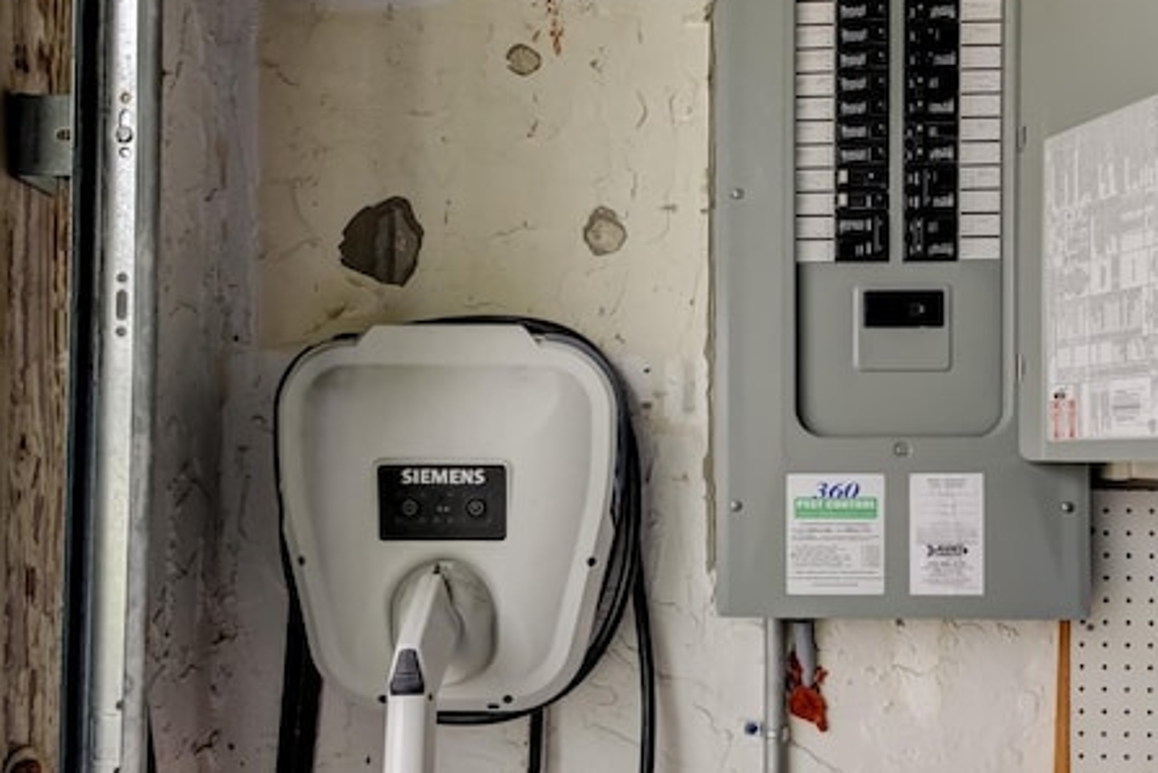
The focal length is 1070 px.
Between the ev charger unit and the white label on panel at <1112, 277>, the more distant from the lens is the ev charger unit.
